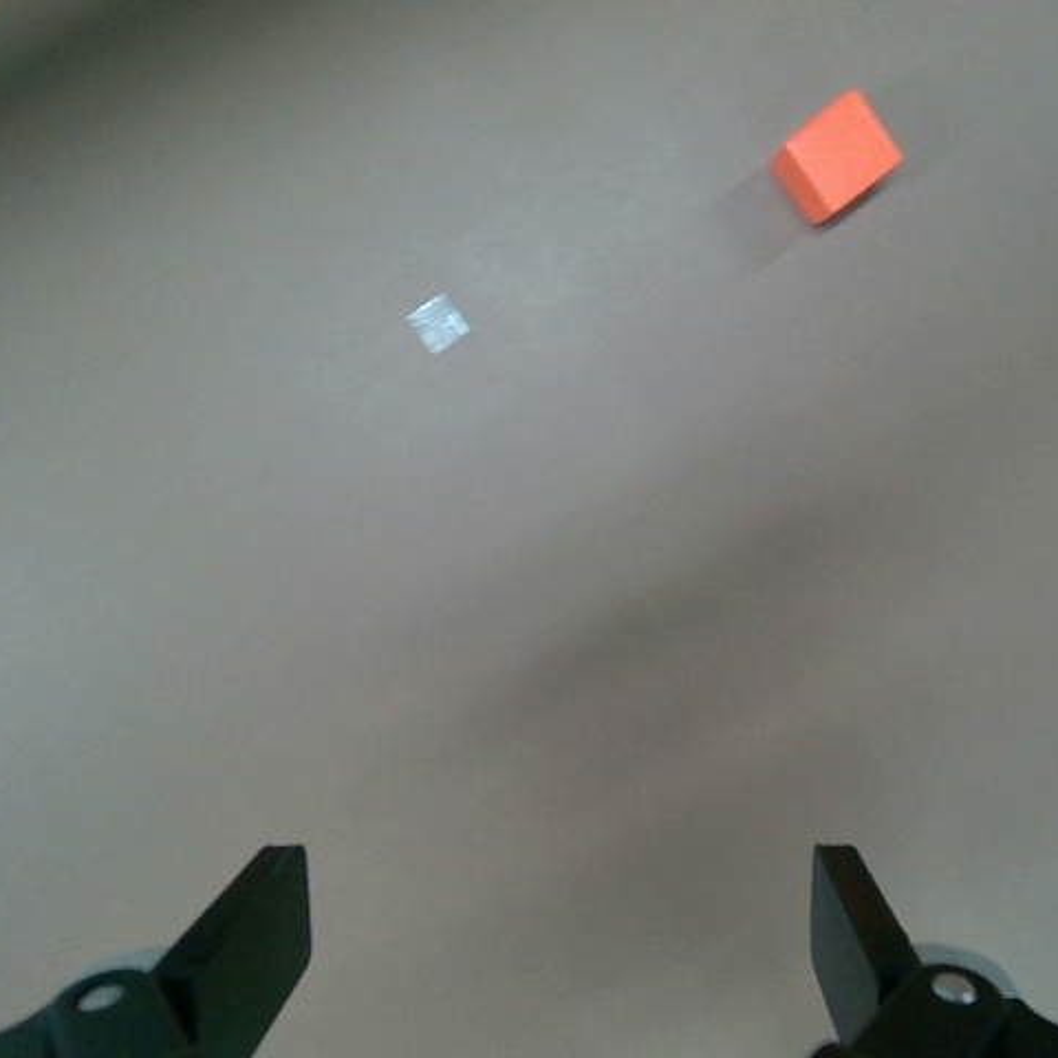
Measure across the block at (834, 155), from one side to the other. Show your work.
True size ≈ 4.9 cm
Edge pixels: (809, 122), (862, 193)
Size in the image = sqrt((862 - 809)^2 + (193 - 122)^2) = 89 px
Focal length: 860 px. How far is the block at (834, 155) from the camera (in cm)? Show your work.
Distance = focal length * true size / size in the image = 860 * 4.9 / 89 = 47.3 cm
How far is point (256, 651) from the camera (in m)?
0.570
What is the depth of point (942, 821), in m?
0.603
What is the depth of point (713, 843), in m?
0.602
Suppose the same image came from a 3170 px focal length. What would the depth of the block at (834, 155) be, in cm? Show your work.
Distance = focal length * true size / size in the image = 3170 * 4.9 / 89 = 174.5 cm
